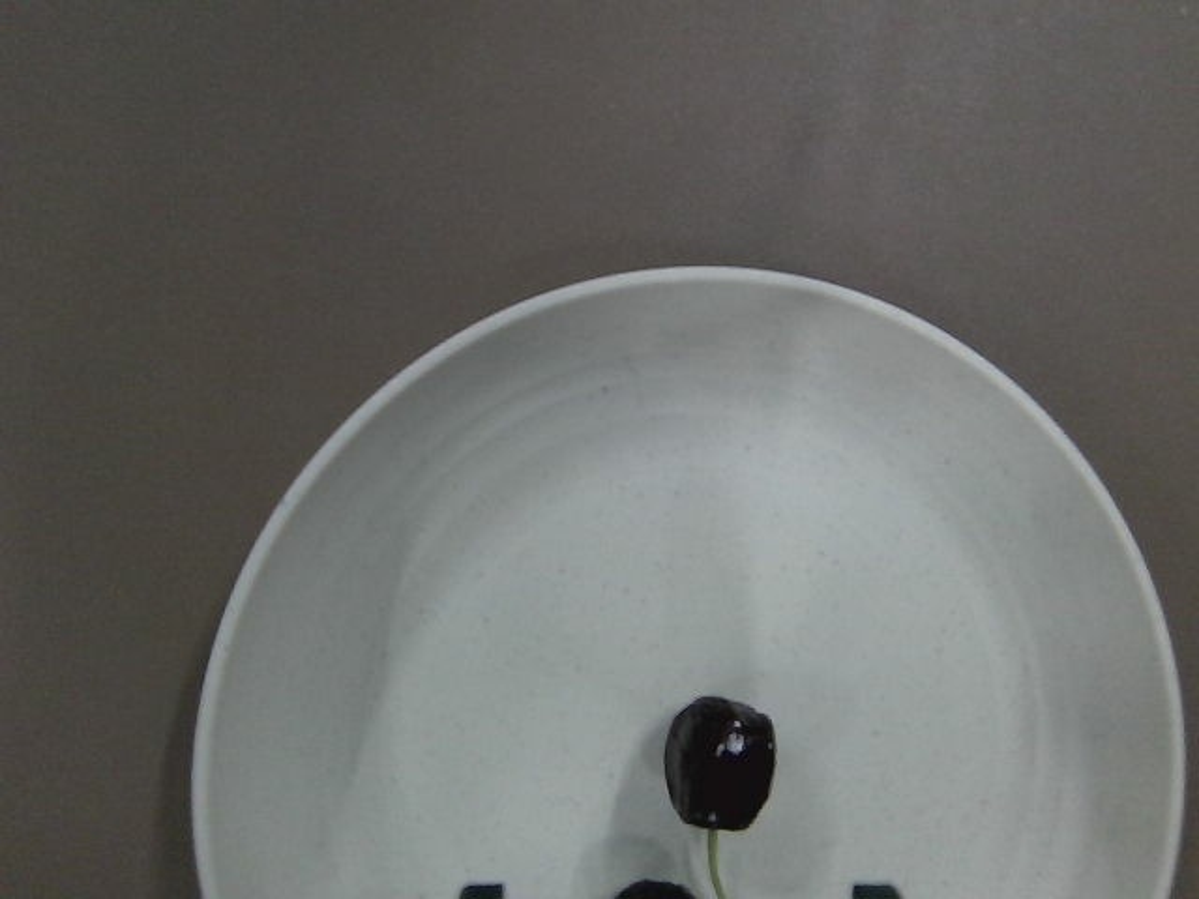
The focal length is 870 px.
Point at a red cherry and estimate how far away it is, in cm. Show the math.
Position in the image: (722, 765)
Endpoints: (669, 797), (767, 797)
Size in pixels = 767 − 669 = 98 px
Physical size ≈ 2.0 cm
Distance from the camera = focal length × physical size ÷ size in pixels = 870 × 2.0 ÷ 98 = 17.8 cm
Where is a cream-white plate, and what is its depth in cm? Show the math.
Position in the image: (375, 562)
Endpoints: (236, 583), (1153, 583)
Size in pixels = 1153 − 236 = 917 px
Physical size ≈ 18.3 cm
Distance from the camera = focal length × physical size ÷ size in pixels = 870 × 18.3 ÷ 917 = 17.4 cm
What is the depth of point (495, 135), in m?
0.201
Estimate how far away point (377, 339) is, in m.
0.196
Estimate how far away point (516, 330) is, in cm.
17.3
